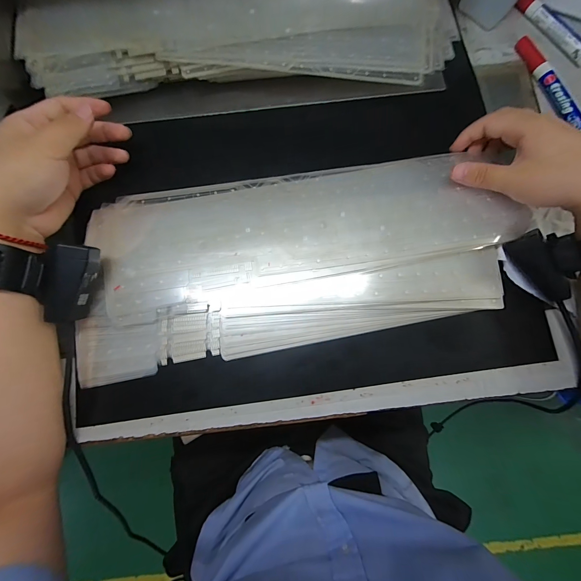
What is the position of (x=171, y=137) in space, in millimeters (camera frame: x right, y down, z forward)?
(-173, -223, 412)

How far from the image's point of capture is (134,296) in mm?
275

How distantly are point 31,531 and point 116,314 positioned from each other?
0.564 feet

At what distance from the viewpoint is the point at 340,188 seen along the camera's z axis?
301mm

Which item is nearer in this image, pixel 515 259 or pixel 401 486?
pixel 515 259

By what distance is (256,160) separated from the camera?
1.600 ft

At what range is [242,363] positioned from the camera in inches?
10.99

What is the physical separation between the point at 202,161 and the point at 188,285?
0.896ft

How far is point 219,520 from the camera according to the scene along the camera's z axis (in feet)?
1.324

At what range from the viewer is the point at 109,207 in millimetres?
305

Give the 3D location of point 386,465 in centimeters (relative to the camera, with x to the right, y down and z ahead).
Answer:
(14.7, 27.0, 43.5)

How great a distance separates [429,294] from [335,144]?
32.4 cm

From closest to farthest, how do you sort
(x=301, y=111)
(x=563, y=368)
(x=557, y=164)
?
(x=557, y=164) → (x=563, y=368) → (x=301, y=111)

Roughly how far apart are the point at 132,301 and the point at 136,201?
0.367 feet

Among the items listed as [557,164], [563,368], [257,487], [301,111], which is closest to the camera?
[557,164]

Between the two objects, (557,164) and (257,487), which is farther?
(257,487)

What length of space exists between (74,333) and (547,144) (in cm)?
46.8

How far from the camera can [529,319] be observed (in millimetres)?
297

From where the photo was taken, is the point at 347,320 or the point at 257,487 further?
the point at 257,487

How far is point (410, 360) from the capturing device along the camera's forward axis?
28.8 cm

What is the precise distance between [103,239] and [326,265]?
0.230 meters

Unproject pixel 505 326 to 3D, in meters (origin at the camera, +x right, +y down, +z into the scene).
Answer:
(0.227, 0.038, 0.298)

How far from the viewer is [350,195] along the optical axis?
299 millimetres
